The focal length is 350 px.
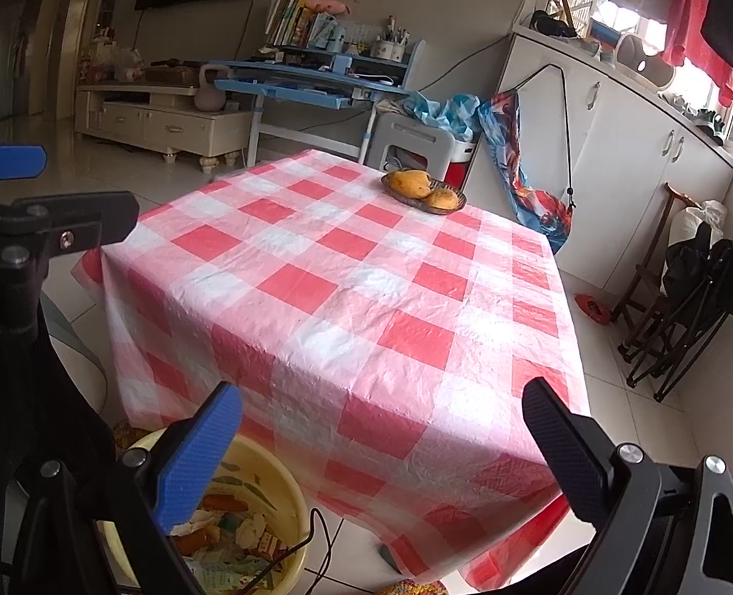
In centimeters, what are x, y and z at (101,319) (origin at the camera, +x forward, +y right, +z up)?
(69.5, -68.2, -6.3)

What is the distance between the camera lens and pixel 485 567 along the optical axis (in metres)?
0.29

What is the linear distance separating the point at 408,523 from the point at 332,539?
252mm

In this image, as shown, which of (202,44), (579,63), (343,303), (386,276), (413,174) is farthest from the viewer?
(202,44)

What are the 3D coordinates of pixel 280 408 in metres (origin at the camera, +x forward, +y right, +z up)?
(0.262, -0.070, -0.089)

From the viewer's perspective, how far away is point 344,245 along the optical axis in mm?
384

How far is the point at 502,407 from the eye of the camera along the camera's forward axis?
0.23 meters

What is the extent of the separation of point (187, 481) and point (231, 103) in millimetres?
1876

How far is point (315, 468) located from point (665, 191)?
1.63 meters

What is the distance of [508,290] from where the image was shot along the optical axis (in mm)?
387

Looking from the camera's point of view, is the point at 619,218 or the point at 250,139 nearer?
the point at 619,218

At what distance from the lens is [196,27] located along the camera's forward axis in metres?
1.46

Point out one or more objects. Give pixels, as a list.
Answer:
- cable (328, 546)

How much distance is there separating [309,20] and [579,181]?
1.43 meters

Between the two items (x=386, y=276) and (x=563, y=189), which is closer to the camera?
(x=386, y=276)

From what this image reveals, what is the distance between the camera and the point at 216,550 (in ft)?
1.17

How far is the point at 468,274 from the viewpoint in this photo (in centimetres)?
39.7

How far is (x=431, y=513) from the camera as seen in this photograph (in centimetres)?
28.0
